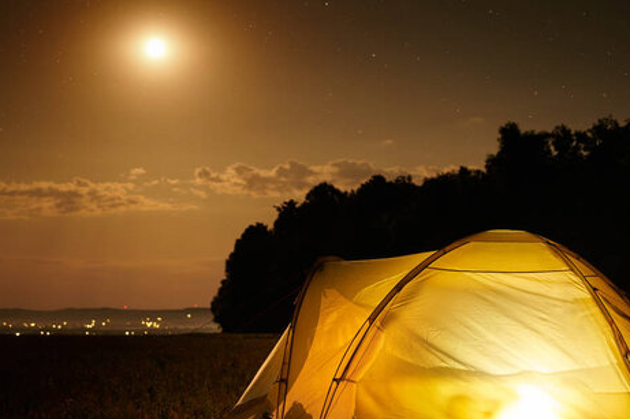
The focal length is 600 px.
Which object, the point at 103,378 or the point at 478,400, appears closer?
the point at 478,400

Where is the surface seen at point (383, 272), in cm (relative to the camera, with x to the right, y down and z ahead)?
(90, 83, 792)

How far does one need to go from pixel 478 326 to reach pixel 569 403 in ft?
3.97

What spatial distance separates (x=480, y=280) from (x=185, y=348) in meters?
15.5

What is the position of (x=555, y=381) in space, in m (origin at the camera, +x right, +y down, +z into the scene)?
(2.62, 1.88, 6.58)

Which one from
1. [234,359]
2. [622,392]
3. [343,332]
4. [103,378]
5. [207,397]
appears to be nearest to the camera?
[622,392]

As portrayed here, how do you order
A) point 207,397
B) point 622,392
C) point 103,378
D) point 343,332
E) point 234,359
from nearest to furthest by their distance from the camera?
point 622,392 < point 343,332 < point 207,397 < point 103,378 < point 234,359

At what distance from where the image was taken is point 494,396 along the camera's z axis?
6638 mm

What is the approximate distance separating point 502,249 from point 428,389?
1.90 m

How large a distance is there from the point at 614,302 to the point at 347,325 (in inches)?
137

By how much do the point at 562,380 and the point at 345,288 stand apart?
9.21 ft

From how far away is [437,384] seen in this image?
6.80m

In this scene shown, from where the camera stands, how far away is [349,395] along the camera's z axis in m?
6.95

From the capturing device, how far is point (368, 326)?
23.4ft

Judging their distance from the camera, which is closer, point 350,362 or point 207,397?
point 350,362

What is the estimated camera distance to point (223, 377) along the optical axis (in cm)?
1255

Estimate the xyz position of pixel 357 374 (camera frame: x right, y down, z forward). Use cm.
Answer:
(49, 191, 701)

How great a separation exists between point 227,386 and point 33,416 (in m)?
3.44

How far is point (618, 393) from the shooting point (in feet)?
21.0

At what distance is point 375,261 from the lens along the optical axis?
8169 millimetres

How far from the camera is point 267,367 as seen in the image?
7.96 m

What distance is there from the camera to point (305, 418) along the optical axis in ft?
22.8

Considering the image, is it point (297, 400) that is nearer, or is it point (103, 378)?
point (297, 400)
